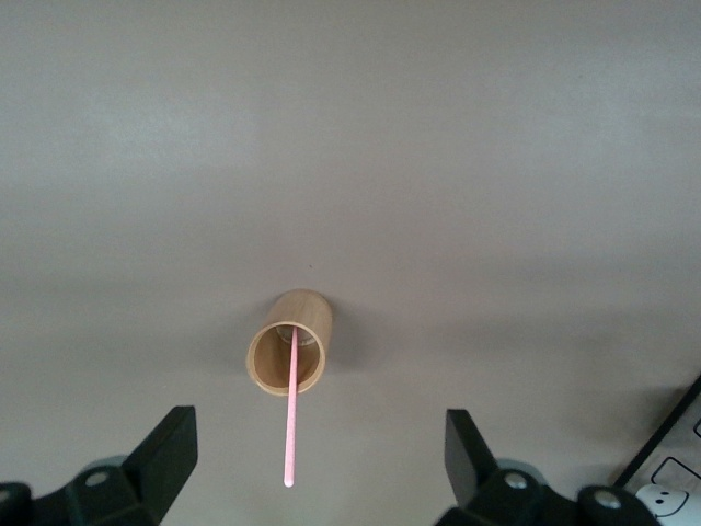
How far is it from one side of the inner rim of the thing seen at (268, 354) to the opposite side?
74 mm
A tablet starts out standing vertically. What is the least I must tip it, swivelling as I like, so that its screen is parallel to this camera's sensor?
79 deg
